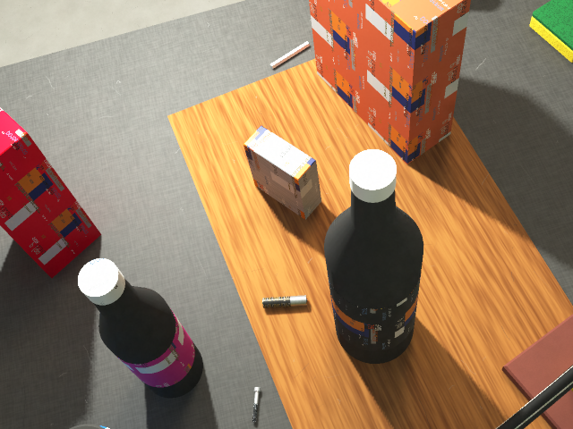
Is the bottle seen at [373, 264] less than 1.2 meters from the camera? Write 1 for yes and 0 for no.
1

Looking at this photo, is the spot at [520, 399] or the spot at [534, 20] farther from where the picture was taken?
the spot at [534, 20]

Is the spot at [411, 26] farther from the camera than the spot at [308, 222], or is it the other way around?
the spot at [308, 222]

